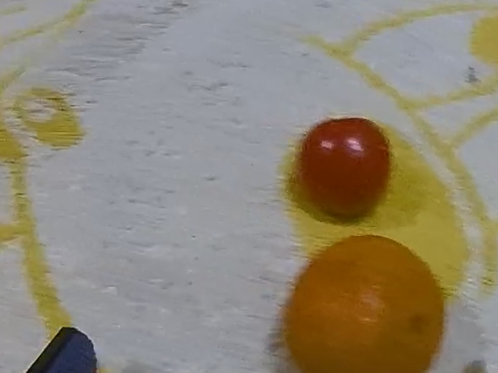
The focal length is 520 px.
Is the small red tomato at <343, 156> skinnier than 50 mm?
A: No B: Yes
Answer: B
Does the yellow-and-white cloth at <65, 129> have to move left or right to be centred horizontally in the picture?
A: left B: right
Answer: B
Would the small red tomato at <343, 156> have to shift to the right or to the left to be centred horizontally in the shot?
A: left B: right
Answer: A
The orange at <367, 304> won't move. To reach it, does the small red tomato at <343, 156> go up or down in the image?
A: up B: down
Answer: B
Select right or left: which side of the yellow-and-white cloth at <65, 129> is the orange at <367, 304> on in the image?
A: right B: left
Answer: A
